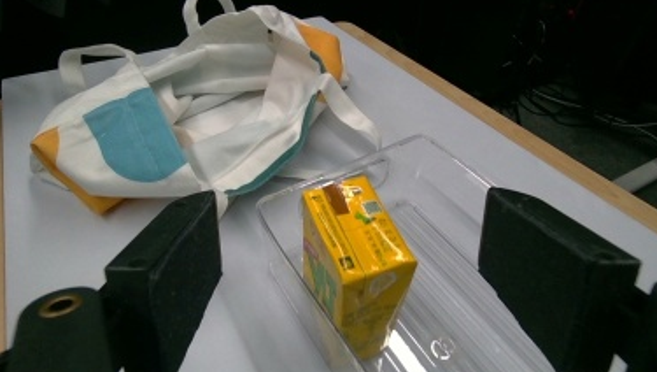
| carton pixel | (x=354, y=257) |
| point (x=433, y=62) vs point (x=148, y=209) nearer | Point (x=148, y=209) |
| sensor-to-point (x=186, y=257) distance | 2.9 inches |
